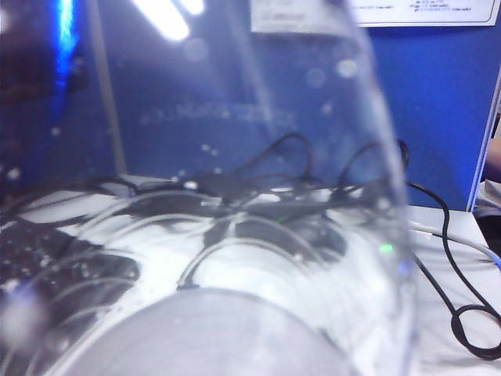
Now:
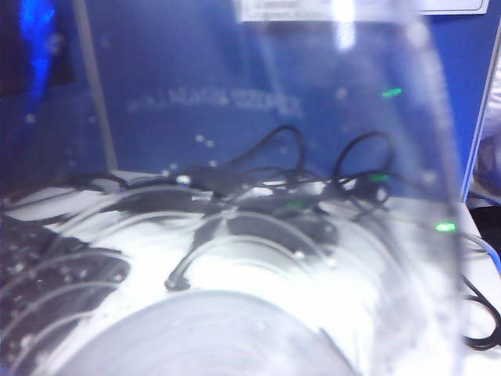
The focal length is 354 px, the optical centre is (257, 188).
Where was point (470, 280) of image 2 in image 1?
[478, 290]
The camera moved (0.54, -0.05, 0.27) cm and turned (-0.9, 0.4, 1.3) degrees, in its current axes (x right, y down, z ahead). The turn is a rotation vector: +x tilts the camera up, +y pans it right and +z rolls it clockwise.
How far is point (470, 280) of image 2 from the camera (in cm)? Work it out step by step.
In image 1: (478, 290)
Lens distortion: small
Corrected for the turn = (478, 290) rotated by (0.9, -0.4, -1.3) degrees = (476, 279)
Shift in x = 476 - 470 = 6 px, too small to triangulate
Estimated depth ≈ 30.1 cm
